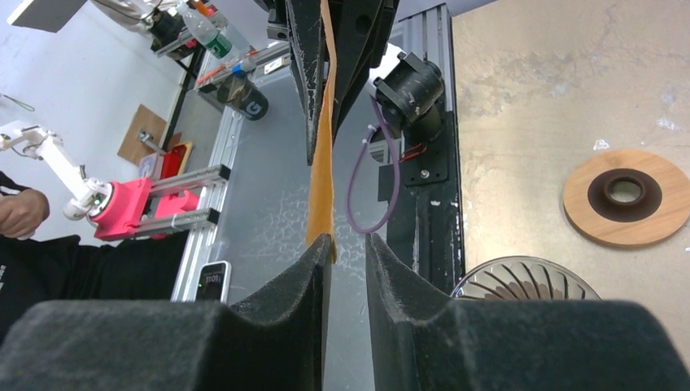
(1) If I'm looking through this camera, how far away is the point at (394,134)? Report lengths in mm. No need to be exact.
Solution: ~606 millimeters.
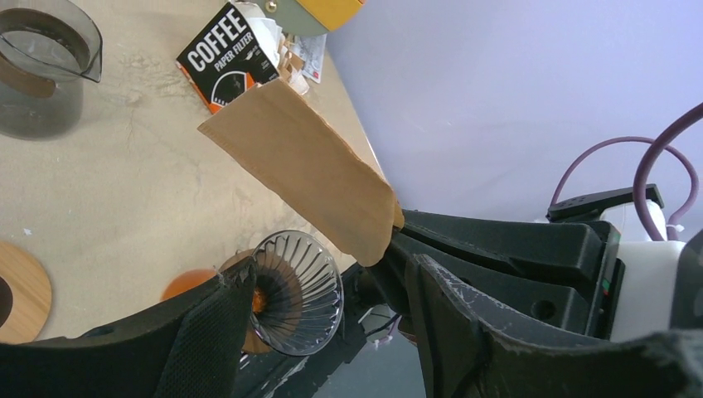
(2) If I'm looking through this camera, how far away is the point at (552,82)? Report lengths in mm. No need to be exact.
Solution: ~638 millimeters.
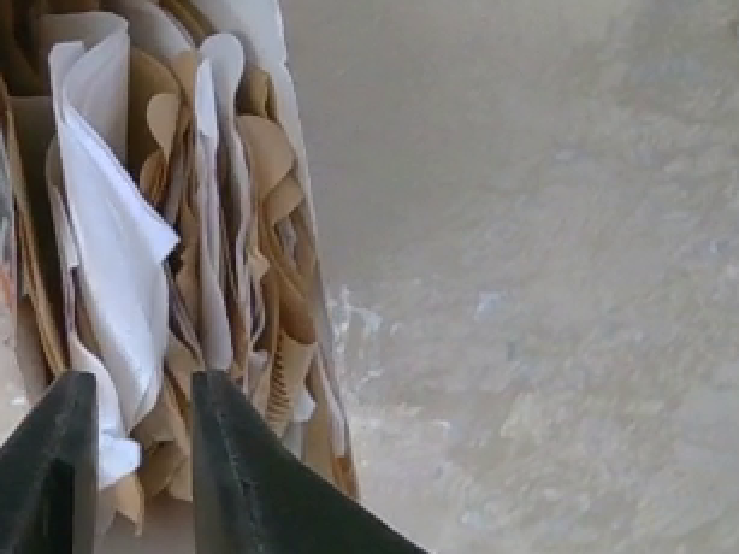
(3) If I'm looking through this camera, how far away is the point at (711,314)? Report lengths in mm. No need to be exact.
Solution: ~373 millimeters.
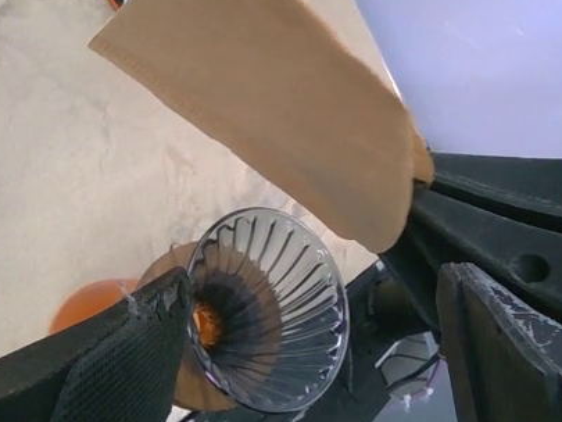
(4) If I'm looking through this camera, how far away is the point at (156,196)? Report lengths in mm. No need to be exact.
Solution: ~529 millimeters.
